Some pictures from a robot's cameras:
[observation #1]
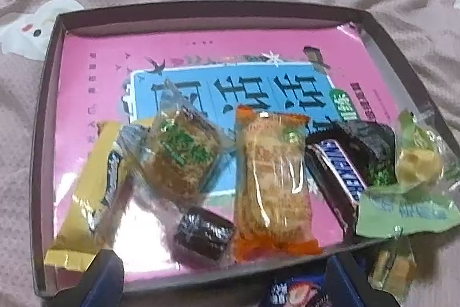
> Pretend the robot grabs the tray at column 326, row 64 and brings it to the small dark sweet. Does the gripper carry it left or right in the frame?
left
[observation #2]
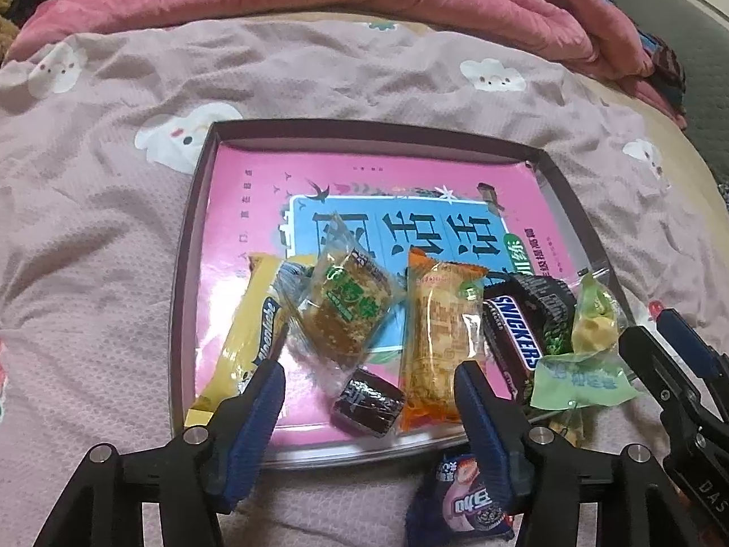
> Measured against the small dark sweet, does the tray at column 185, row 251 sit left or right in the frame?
left
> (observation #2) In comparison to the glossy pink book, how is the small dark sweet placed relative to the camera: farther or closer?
closer
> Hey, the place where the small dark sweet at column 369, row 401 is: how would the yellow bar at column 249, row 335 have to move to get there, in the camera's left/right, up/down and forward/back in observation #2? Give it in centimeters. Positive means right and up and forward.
[5, -3, 0]
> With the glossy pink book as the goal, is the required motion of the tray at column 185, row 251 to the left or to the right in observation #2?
right
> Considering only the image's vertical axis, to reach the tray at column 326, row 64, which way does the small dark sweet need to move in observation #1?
up
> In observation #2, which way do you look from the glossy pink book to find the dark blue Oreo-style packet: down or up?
down
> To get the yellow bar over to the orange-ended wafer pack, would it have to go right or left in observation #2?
right
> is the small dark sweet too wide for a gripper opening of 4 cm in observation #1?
No.
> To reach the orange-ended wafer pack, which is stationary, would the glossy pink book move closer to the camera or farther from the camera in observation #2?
closer
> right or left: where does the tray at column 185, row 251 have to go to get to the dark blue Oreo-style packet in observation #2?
right
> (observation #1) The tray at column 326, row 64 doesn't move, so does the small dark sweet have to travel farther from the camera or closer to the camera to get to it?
farther
